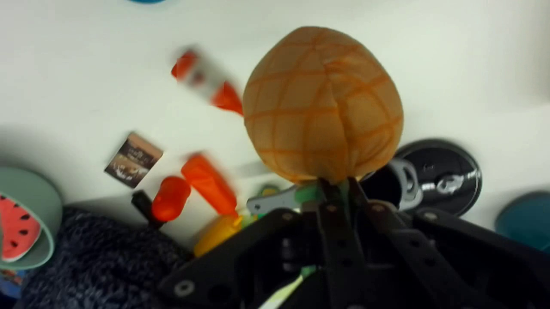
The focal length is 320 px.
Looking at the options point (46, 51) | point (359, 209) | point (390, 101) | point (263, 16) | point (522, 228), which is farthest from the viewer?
point (522, 228)

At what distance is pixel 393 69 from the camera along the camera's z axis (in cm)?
36.5

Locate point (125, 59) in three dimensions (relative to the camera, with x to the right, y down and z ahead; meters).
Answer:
(-0.179, -0.115, 0.375)

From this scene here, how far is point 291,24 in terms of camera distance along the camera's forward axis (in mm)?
342

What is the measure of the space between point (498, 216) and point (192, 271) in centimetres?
53.6

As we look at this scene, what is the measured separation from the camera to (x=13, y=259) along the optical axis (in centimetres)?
45.0

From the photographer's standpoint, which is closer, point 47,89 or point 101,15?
point 101,15

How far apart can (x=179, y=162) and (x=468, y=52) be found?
0.387 metres

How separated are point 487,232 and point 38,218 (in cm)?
50.5

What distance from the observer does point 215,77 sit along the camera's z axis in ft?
1.197

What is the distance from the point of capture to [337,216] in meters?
0.121

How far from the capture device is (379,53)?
356 millimetres

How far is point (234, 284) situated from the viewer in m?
0.089

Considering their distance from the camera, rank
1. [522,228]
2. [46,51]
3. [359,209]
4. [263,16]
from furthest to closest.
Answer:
[522,228] > [46,51] > [263,16] > [359,209]

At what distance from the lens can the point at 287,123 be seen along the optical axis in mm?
149

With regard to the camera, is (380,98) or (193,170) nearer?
(380,98)

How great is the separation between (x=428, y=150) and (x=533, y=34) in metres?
0.162

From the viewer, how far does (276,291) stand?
0.379 feet

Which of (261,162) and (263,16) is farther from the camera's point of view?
(261,162)

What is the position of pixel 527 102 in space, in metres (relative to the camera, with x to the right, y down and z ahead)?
(0.302, -0.064, 0.380)

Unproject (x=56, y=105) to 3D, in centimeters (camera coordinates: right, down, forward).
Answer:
(-28.6, -6.6, 41.2)

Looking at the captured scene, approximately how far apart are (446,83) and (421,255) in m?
0.340

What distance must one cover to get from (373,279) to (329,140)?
0.243 ft
